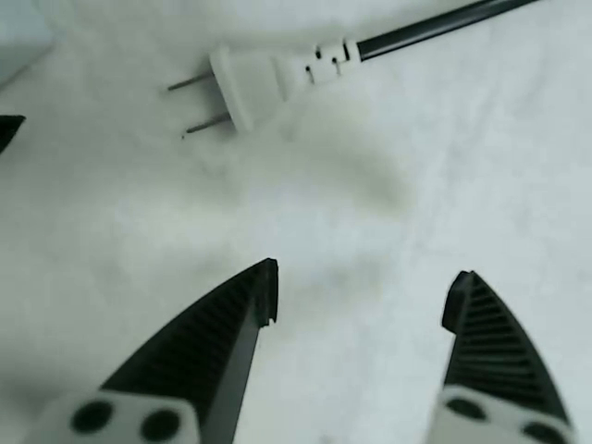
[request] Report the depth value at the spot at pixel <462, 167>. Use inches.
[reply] 5.4 in.
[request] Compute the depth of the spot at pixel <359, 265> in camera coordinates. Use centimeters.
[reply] 15.6 cm.
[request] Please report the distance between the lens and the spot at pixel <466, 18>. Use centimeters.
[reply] 11.7 cm.
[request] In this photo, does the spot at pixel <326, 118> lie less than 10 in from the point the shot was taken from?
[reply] Yep.
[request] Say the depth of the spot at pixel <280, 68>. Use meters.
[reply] 0.122 m.
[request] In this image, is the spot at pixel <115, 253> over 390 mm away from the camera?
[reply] Nope.
